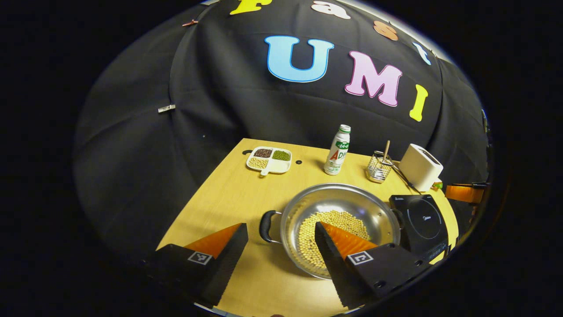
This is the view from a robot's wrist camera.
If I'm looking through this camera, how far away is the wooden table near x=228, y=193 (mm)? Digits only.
381
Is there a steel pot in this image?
Yes
